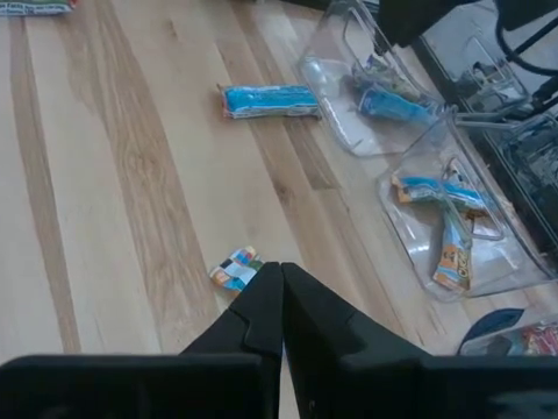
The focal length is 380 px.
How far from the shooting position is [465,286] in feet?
1.302

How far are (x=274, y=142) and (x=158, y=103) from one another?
11.6 cm

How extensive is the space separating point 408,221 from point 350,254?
0.336 ft

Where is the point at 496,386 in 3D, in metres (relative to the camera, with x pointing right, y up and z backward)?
(0.020, -0.017, -0.037)

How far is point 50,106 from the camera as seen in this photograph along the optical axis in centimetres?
26.2

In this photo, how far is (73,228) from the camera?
23.1 centimetres

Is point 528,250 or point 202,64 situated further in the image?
point 202,64

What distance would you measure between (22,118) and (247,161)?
0.177 meters

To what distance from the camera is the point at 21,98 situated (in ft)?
0.830

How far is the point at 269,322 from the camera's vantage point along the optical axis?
6.9cm

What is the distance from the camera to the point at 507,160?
0.590 metres

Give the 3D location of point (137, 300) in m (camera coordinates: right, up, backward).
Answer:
(-0.090, -0.058, -0.232)

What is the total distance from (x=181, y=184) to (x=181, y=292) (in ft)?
0.286

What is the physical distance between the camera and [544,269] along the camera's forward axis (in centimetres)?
30.1

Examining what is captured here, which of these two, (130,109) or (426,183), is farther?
(426,183)

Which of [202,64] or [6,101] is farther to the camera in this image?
[202,64]

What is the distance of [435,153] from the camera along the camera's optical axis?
0.513 metres

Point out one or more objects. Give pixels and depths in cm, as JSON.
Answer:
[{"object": "blue bar", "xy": [270, 101], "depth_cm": 36.8}]
